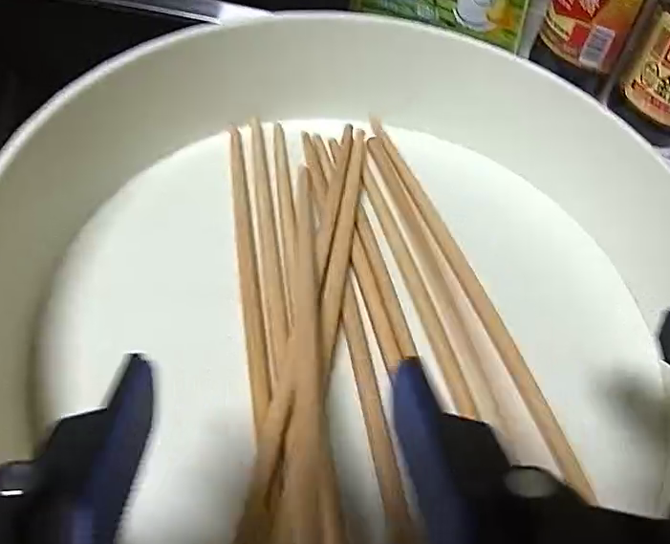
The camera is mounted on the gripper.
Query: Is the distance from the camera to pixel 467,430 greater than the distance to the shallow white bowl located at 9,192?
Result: No.
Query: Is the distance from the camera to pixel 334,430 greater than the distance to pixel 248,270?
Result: No.
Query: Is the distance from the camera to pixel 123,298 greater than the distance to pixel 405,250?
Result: No.
